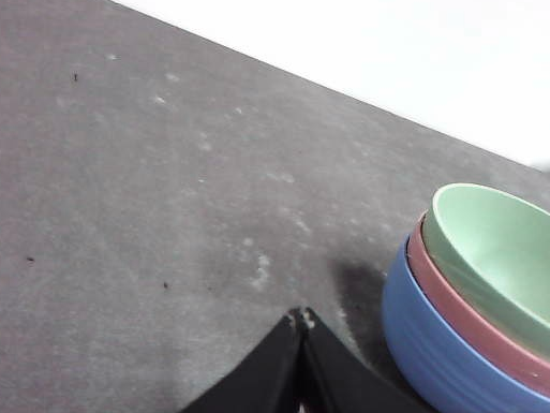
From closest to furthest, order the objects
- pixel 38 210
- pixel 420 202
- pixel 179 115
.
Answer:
pixel 38 210, pixel 179 115, pixel 420 202

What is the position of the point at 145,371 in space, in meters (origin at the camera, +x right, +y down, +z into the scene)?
(-0.065, 0.083, 0.245)

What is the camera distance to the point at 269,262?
36.3 centimetres

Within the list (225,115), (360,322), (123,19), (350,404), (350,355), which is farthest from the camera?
(123,19)

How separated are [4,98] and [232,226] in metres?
0.200

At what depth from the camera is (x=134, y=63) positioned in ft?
1.841

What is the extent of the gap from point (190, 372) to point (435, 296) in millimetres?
137

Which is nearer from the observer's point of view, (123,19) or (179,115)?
(179,115)

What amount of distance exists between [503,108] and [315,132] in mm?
515

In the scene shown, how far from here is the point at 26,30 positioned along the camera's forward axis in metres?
0.509

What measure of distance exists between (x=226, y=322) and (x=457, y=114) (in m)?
0.793

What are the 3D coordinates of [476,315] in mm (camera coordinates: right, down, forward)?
(101, 55, 239)

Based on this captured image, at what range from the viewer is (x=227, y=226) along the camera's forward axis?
1.241ft

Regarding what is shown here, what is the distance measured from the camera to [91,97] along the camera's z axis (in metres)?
0.454

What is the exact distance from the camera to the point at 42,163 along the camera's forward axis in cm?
34.5

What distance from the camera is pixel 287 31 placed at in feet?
2.575

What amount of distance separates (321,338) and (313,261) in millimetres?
283

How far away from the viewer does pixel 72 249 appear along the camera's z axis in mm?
292

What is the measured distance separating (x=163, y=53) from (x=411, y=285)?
481mm

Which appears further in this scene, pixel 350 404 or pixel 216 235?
pixel 216 235

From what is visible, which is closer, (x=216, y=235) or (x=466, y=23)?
(x=216, y=235)

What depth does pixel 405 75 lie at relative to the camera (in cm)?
86.8

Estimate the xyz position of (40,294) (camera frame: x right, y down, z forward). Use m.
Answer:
(-0.121, 0.046, 0.257)
